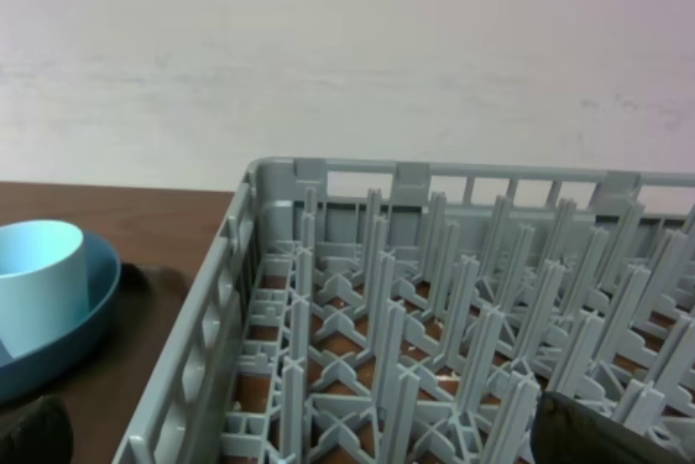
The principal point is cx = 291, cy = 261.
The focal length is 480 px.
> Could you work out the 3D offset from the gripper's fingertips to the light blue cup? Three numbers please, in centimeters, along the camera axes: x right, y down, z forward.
(-16.6, -2.1, 18.6)
